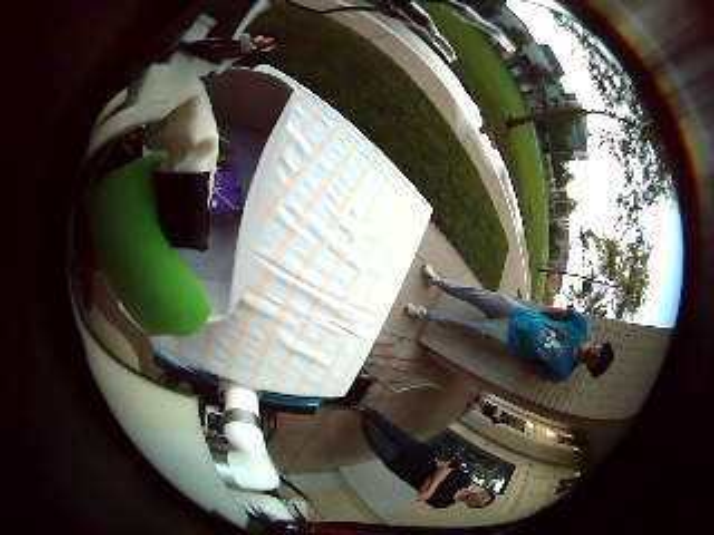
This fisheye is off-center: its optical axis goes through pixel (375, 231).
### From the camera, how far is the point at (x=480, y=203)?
Approx. 2.27 m.

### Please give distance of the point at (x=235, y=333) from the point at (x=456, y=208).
Approx. 2.18 m.

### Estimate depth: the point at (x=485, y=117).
Approx. 2.39 m.

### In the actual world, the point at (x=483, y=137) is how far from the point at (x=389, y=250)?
Approx. 3.37 m.

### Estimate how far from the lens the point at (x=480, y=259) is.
Approx. 2.35 m.

